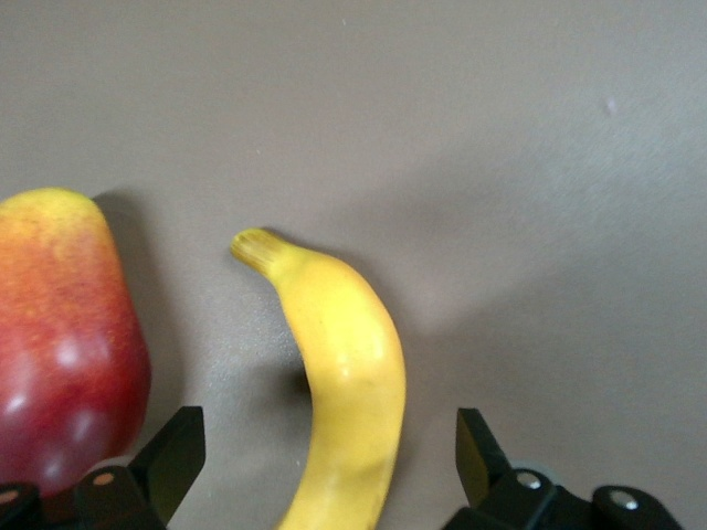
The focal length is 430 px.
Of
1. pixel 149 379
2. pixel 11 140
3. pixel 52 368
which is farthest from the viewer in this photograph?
pixel 11 140

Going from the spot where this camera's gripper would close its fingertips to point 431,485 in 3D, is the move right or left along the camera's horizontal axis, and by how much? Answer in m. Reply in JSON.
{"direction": "right", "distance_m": 0.043}

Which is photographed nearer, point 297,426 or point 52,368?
point 52,368

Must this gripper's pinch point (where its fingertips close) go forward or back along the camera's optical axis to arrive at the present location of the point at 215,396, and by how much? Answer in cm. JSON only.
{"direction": "forward", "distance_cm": 2.8}

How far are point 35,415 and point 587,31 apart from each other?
10.41 inches

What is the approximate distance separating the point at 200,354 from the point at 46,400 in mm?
62

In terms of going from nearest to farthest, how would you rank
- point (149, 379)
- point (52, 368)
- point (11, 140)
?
1. point (52, 368)
2. point (149, 379)
3. point (11, 140)

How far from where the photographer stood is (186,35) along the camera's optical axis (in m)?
0.20

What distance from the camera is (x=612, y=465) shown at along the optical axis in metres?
0.18

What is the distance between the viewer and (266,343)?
19.3cm

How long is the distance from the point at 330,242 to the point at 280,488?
0.368 feet

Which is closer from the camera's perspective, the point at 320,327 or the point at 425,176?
the point at 320,327

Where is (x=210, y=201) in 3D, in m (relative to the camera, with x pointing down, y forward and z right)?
(-0.031, 0.196, -0.067)

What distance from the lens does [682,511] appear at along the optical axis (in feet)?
0.59

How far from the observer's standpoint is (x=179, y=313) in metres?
0.20

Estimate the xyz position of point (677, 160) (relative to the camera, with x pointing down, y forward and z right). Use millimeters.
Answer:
(-48, 184, 139)

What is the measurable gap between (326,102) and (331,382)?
124mm

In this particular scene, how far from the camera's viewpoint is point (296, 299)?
0.547 ft

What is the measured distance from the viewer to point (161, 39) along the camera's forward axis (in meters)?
0.20

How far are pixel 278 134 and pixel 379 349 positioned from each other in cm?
10.8

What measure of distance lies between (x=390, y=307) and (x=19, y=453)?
14.3 centimetres

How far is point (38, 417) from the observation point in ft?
0.46

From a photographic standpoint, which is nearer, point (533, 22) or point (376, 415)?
point (376, 415)

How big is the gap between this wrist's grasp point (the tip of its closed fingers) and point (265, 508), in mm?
59

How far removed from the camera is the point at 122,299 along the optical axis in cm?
16.7

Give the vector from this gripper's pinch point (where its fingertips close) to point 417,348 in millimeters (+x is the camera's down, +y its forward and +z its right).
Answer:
(-28, 24, 37)

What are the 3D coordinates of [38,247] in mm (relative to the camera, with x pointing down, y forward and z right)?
(-8, 152, -114)
